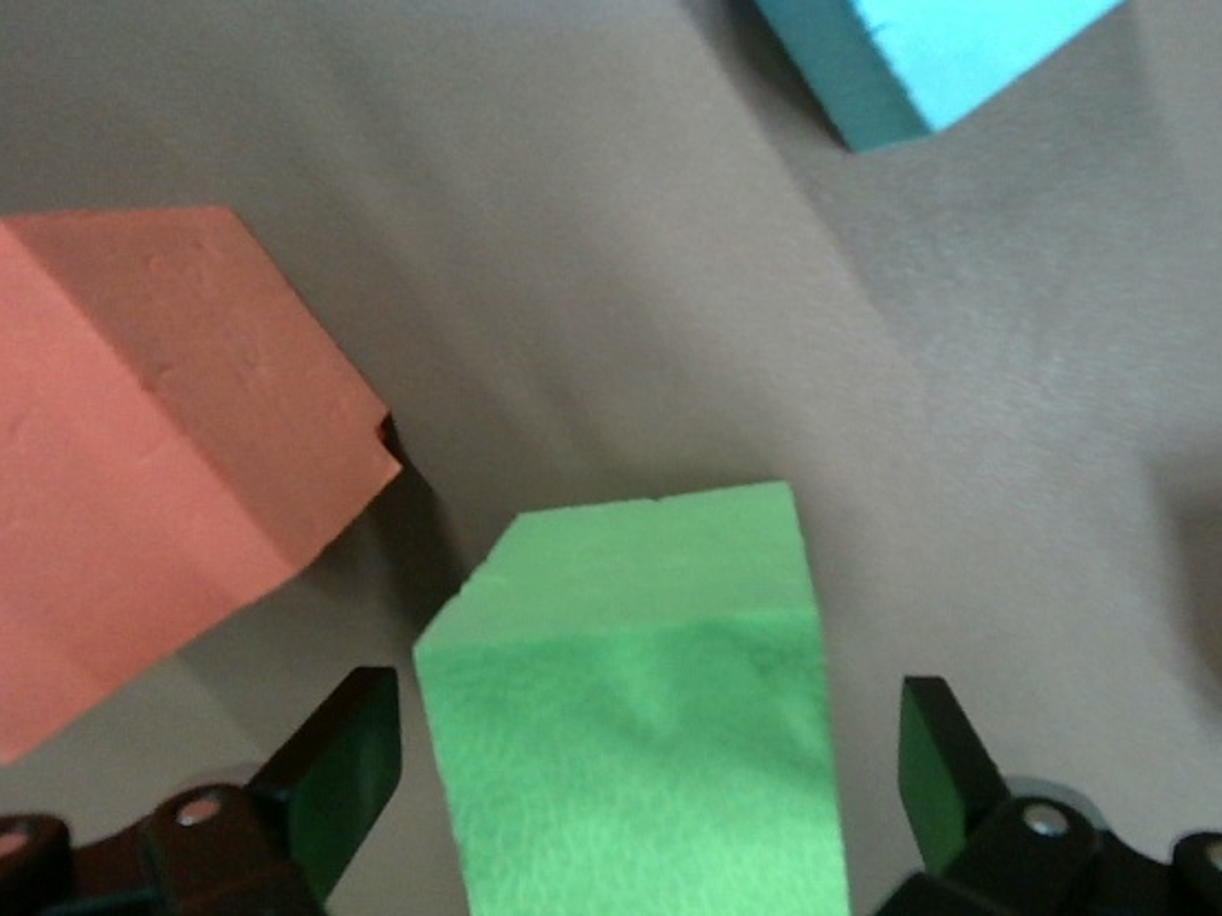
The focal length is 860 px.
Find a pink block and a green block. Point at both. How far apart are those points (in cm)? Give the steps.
Pink block: at (186, 430), depth ≈ 11.6 cm
Green block: at (622, 674), depth ≈ 11.6 cm
Gap in the image plane ≈ 6.8 cm
Depth gap = 11.6 - 11.6 = 0.0 cm
Total distance = √(gap in the image plane² + depth gap²) = √(6.8² + 0.0²) = 6.8 cm
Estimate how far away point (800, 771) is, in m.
0.119
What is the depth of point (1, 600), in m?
0.117
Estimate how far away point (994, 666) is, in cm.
18.9
